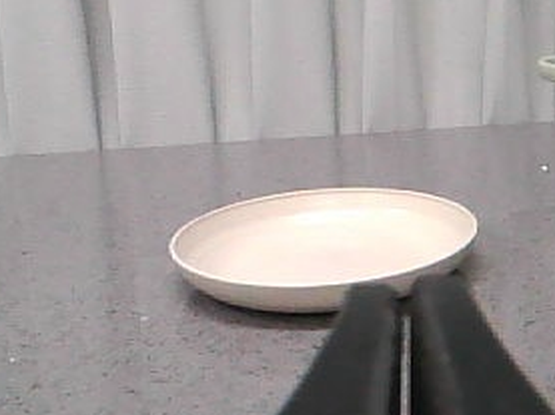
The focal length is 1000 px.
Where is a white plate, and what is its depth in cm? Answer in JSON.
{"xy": [283, 251], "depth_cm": 66.3}
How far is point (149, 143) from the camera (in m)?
1.057
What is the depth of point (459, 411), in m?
0.088
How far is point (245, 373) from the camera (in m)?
0.505
